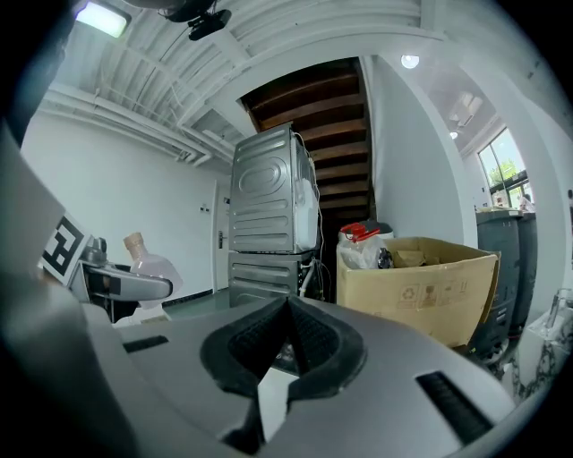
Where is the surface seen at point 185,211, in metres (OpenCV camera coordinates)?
(-1.609, -0.280, 1.828)

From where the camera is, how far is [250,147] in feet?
2.811

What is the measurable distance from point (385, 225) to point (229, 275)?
1.366 m

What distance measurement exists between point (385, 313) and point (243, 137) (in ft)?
8.262

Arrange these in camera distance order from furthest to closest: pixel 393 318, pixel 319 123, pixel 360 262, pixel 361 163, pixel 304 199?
pixel 361 163 > pixel 319 123 > pixel 304 199 > pixel 360 262 > pixel 393 318

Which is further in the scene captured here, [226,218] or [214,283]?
[226,218]

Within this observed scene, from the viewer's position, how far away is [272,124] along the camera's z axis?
1.328 metres

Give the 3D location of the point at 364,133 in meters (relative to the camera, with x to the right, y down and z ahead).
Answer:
(0.852, -1.061, 1.197)

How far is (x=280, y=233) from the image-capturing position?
714 millimetres

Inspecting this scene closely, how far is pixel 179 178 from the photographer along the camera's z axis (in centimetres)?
171.9

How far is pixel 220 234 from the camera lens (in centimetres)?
241.3

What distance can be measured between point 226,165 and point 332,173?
82.02 inches

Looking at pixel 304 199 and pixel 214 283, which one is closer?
pixel 304 199

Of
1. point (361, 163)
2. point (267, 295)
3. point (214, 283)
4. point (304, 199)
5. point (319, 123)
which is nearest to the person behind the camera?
point (267, 295)

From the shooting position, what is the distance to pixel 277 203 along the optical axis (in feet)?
2.416

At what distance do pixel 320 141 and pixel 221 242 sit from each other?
7.645 ft

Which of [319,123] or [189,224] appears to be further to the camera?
[189,224]

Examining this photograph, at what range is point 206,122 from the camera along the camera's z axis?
1429 millimetres

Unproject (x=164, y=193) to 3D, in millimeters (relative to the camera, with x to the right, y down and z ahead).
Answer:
(-1781, -514, 1514)

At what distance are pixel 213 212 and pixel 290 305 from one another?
2.610 m

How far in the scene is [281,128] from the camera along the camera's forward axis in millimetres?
764

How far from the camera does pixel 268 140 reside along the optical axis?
79.7 cm

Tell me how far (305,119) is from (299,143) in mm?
726
